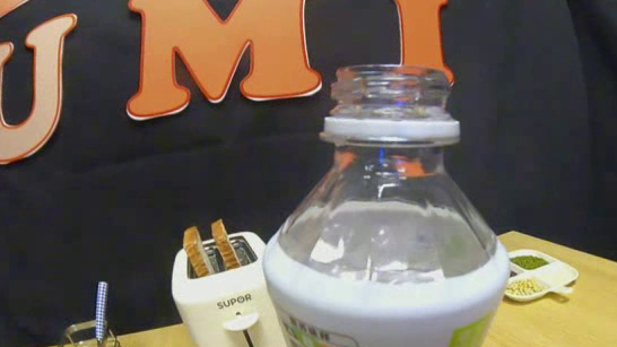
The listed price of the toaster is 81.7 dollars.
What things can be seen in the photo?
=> There is an uncapped bottle, a white toaster with bread, a white divided dish with green and pale yellow contents, a glass with a striped item in it, a wooden table, and large orange letters on a black backdrop.
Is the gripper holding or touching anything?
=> No gripper fingers are visible, so it can't be seen holding or touching anything.
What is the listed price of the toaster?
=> 81.7 dollars
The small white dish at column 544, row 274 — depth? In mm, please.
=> 466 millimeters.
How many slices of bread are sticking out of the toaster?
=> Two slices of bread are sticking out of the toaster.
